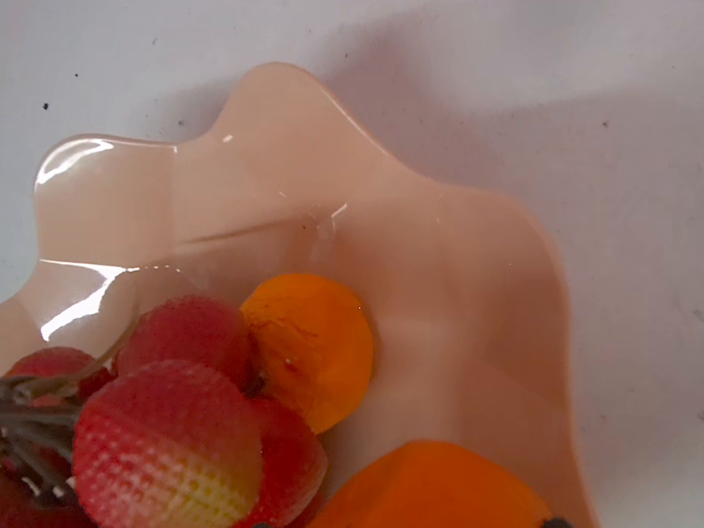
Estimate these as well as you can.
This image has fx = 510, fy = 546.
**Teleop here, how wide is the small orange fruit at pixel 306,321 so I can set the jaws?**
4.1 centimetres.

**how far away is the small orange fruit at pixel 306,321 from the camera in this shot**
16.8 centimetres.

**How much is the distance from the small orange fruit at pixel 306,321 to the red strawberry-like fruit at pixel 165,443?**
6.8 centimetres.

